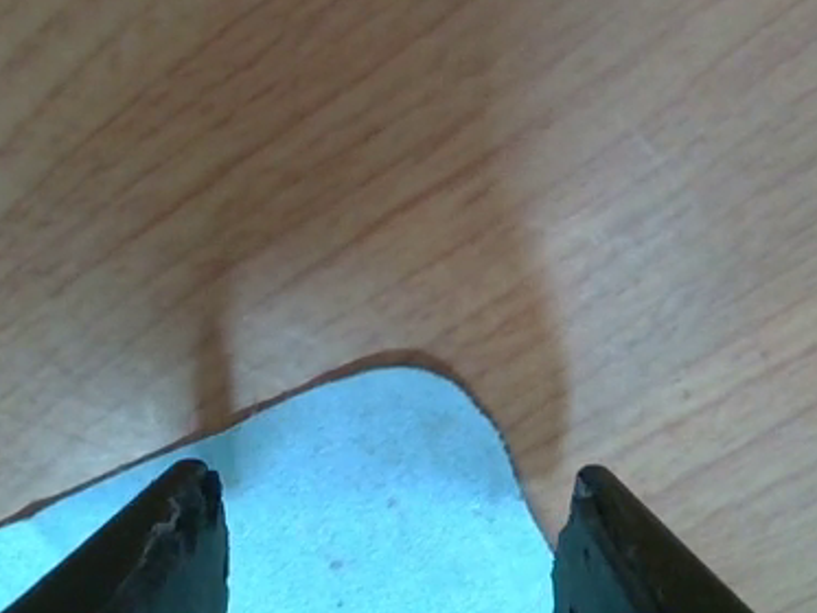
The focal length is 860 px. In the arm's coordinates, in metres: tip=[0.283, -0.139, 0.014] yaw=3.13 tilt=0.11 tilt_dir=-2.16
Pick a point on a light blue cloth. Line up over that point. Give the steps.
Light blue cloth: at (390, 600)
Spot straight below the gripper: (392, 461)
Error right in the image ≈ -0.001 m
Error up in the image ≈ -0.023 m
Image right, in the arm's axes = (cos(yaw), sin(yaw)) = (cos(3.13), sin(3.13)) = (-1.000, 0.012)
Image up, in the arm's axes = (-sin(yaw), cos(yaw)) = (-0.012, -1.000)
Move = error right * image right + error up * image up = -0.001 * (-1.000, 0.012) + (-0.023) * (-0.012, -1.000) = (0.001, 0.023) m
Goal = tip + move = (0.283, -0.139) + (0.001, 0.023) = (0.284, -0.116) m
Length of the move = sqrt(0.001^2 + 0.023^2) = 0.023 m
Lined up already (within 0.02 m)? 0.023 >= 0.02, so no
